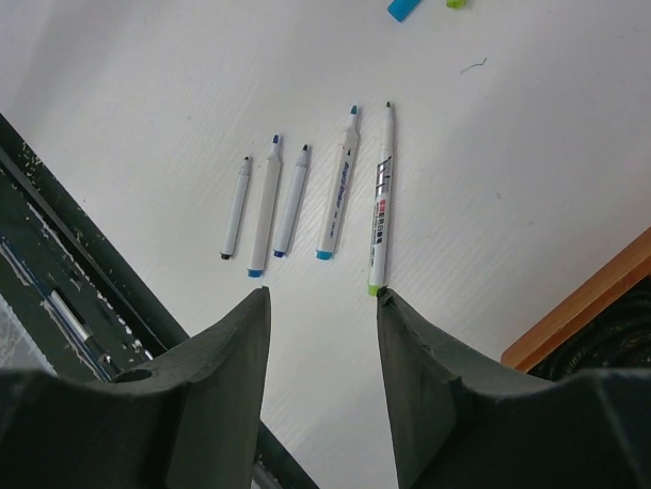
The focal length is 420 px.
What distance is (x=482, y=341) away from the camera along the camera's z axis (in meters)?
0.268

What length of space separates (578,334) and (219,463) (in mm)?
199

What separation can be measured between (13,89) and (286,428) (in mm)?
466

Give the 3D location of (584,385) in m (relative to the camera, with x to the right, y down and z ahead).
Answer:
(0.022, 0.012, 0.035)

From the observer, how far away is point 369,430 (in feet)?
0.993

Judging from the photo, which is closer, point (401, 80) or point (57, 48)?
point (401, 80)

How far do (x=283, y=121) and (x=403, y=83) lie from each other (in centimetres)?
9.5

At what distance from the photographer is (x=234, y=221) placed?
337 mm

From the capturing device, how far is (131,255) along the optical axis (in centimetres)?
39.5

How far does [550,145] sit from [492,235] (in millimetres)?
62

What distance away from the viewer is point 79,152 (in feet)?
1.376

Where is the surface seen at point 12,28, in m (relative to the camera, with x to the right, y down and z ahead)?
(-0.342, -0.236, 0.455)

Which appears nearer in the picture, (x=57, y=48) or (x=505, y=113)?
(x=505, y=113)

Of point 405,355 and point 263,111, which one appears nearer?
point 405,355

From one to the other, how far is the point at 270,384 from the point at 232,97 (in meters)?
0.235

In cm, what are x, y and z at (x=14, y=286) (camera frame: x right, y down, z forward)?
(-34.9, 4.7, 46.4)

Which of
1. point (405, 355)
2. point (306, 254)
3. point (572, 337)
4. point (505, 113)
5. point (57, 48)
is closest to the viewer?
point (405, 355)

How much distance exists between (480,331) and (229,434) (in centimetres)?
22.2

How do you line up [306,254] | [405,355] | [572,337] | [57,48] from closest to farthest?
[405,355], [572,337], [306,254], [57,48]

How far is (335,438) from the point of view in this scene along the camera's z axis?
1.032ft

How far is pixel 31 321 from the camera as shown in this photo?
45.5 cm

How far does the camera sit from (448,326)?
0.906 ft

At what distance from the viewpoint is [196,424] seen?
0.062 m
